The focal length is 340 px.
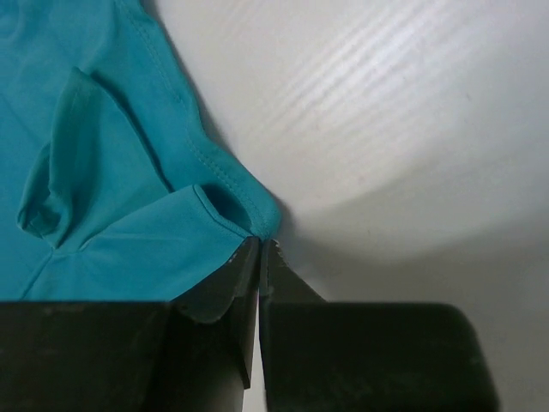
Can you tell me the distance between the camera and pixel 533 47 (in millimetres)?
100

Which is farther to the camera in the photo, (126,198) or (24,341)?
(126,198)

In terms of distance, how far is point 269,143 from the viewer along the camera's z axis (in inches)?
6.17

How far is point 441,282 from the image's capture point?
0.130 m

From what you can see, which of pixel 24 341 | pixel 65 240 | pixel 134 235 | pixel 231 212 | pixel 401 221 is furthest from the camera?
pixel 65 240

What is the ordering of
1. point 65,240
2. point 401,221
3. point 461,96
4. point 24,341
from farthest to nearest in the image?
point 65,240 → point 401,221 → point 461,96 → point 24,341

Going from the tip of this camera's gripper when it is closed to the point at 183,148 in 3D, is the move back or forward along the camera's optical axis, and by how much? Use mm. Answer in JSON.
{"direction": "forward", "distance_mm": 32}

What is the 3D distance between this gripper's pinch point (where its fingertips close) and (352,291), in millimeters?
46

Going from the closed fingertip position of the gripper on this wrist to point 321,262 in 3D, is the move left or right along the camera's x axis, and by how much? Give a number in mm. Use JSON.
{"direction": "right", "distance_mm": 28}

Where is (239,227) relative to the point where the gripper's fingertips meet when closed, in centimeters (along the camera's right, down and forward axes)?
(-1.1, -0.8, 1.9)

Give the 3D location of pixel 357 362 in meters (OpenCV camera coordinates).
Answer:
(0.008, 0.014, 0.031)

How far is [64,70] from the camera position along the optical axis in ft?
0.742

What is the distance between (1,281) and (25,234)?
0.328 ft

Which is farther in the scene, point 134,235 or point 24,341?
point 134,235

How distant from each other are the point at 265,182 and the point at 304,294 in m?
0.087

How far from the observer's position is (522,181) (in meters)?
0.108

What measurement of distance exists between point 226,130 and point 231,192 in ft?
0.102

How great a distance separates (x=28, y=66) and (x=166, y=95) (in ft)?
0.487

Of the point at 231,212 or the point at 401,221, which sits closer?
the point at 401,221

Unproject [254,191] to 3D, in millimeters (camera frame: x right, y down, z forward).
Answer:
(-10, -9, 161)

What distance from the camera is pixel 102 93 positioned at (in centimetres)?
19.9

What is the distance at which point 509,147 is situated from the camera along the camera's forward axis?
10.8 cm

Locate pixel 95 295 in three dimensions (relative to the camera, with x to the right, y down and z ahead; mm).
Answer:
(-139, 65, 258)

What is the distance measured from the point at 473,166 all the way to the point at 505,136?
0.013 metres

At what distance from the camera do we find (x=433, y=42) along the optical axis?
4.43 inches

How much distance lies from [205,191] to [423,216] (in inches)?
4.26

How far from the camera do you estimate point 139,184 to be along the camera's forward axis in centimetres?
20.5
